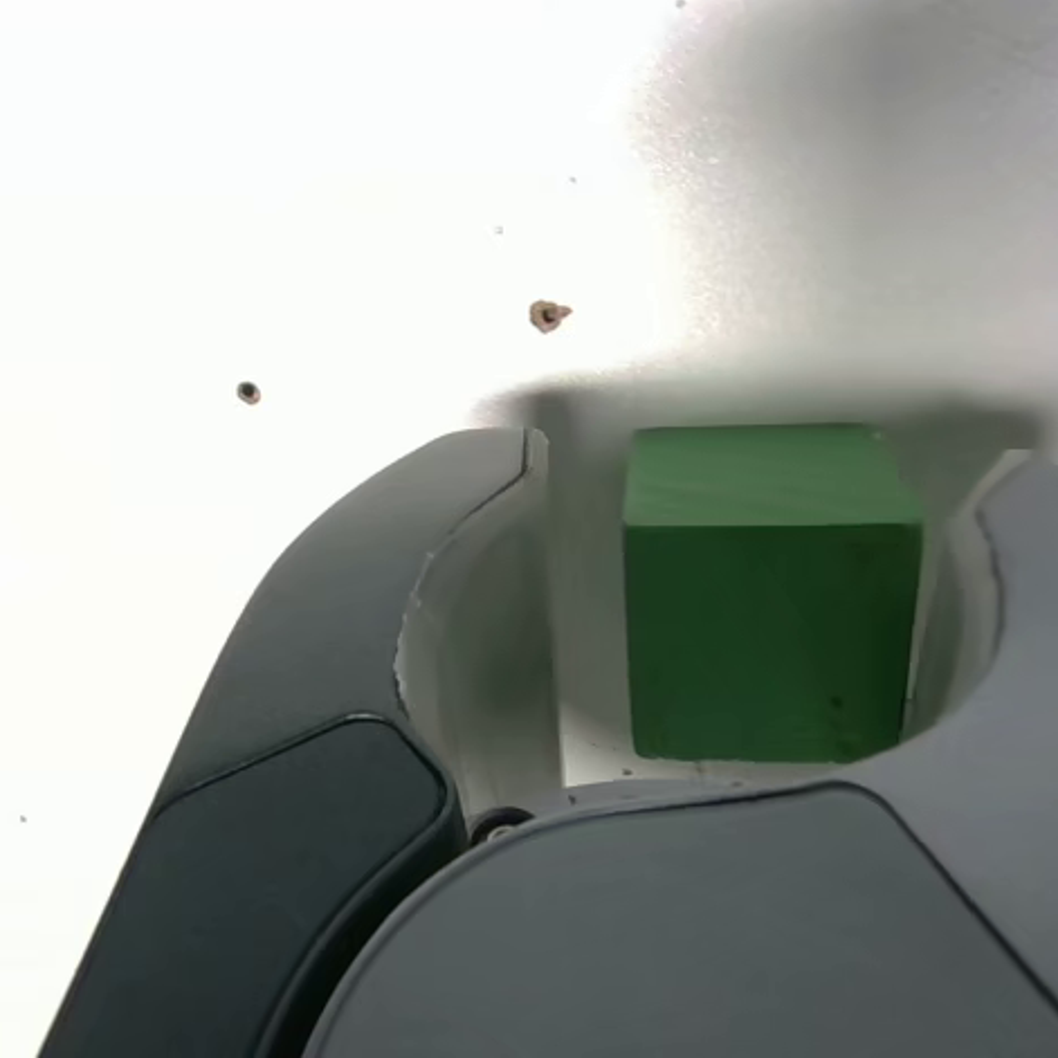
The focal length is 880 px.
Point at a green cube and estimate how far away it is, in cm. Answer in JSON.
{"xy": [773, 535], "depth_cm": 11.7}
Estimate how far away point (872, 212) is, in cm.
13.6
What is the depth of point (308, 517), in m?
0.174
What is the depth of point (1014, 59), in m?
0.125
